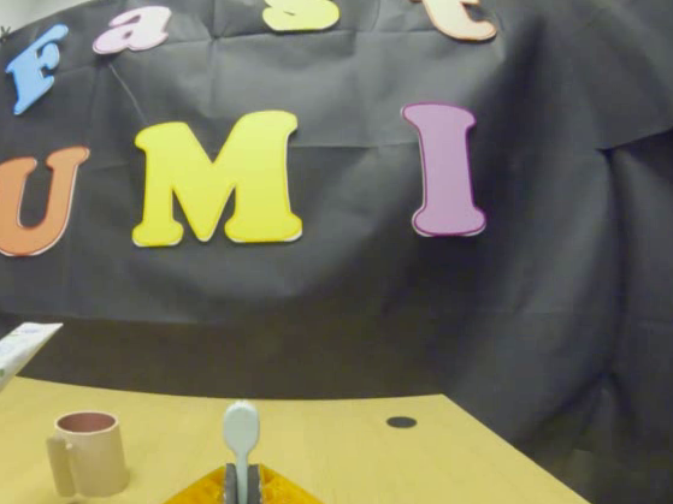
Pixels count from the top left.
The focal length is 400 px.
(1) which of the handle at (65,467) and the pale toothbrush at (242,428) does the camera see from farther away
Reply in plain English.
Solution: In this photo, of the handle at (65,467) and the pale toothbrush at (242,428), the more distant one is the handle.
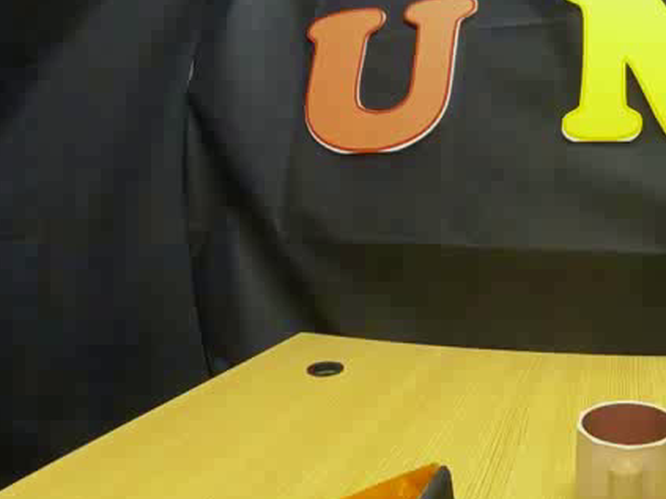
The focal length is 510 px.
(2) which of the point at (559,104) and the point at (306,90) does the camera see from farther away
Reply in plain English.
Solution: In this photo, of the point at (559,104) and the point at (306,90), the more distant one is the point at (306,90).
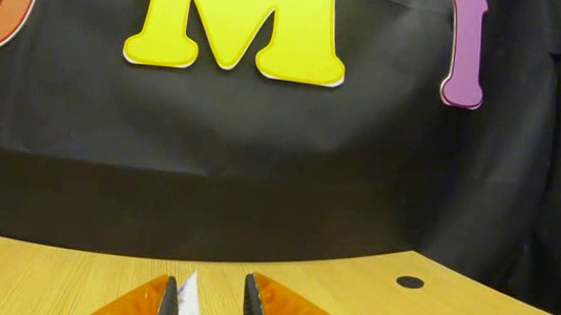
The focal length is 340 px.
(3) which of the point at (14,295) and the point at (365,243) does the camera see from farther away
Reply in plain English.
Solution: In this photo, of the point at (14,295) and the point at (365,243), the more distant one is the point at (365,243).
